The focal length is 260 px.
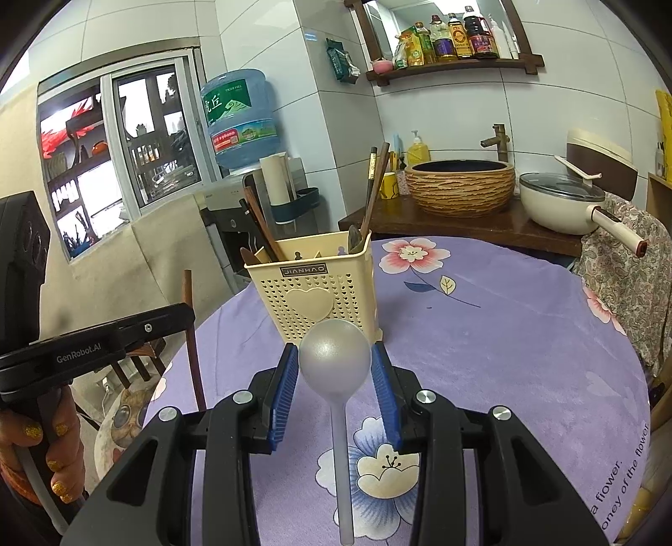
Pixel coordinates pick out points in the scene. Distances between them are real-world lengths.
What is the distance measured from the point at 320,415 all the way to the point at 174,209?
0.985m

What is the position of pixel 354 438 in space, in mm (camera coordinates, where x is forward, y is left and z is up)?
(233, -19, -162)

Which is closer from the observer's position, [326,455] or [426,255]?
[326,455]

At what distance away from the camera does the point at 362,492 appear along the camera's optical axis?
0.583 ft

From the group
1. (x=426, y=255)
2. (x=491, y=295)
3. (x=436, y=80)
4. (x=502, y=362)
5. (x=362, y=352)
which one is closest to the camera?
(x=362, y=352)

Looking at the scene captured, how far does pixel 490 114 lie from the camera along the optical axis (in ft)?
2.364

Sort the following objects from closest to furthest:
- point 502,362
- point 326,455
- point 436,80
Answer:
point 326,455 → point 502,362 → point 436,80

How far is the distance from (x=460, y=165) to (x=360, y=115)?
1.484 ft

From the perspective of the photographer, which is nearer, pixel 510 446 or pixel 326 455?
pixel 510 446

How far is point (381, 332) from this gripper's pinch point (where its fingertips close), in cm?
24.3

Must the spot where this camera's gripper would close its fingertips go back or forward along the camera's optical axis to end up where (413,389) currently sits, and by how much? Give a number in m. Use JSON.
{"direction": "back", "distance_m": 0.042}

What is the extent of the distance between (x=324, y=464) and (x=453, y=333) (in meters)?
0.236

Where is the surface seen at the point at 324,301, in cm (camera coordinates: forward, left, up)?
(28.7, 1.2, -2.0)

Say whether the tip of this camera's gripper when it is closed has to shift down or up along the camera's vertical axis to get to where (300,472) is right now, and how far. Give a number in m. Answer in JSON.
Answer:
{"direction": "down", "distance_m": 0.155}

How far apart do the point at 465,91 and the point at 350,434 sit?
1164mm

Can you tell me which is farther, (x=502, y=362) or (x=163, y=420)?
(x=502, y=362)

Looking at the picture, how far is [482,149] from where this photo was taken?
828 mm

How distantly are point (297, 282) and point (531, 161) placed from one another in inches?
41.17

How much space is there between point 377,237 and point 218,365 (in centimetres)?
65.8

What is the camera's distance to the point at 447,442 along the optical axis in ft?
0.188

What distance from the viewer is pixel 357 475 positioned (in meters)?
0.195

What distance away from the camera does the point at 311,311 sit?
29.9cm

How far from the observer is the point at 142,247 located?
783mm

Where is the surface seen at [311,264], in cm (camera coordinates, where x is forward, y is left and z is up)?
(26.3, 2.4, 1.9)

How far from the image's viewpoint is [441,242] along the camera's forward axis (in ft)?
1.869

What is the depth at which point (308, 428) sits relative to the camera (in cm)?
25.5

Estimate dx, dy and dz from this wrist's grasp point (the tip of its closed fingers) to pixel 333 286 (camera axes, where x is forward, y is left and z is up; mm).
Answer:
(143, 4, 33)
